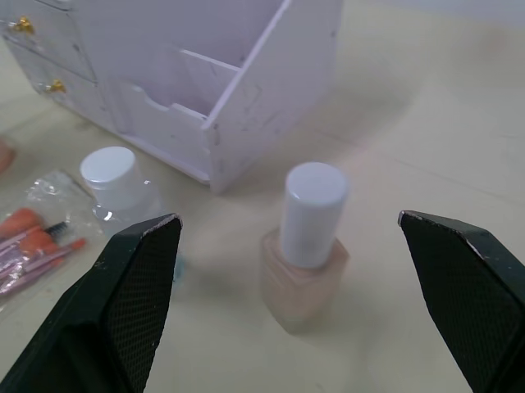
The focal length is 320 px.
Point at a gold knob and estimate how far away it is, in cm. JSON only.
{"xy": [25, 26], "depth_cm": 26.1}
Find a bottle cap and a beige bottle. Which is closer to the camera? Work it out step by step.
Bottle cap: pixel (317, 187), depth ≈ 12.0 cm
Beige bottle: pixel (305, 259), depth ≈ 14.4 cm
Comparison: 12.0 < 14.4
Answer: bottle cap
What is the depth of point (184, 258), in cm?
22.4
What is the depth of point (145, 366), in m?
0.07
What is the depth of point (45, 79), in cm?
32.1
